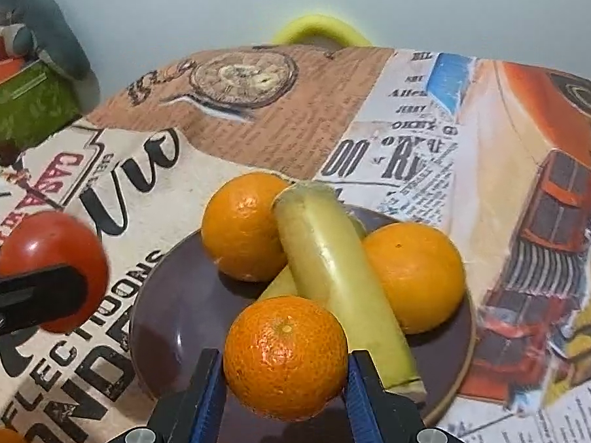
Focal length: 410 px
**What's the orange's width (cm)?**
3.5 centimetres

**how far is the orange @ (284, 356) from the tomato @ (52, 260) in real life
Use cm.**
8.9 centimetres

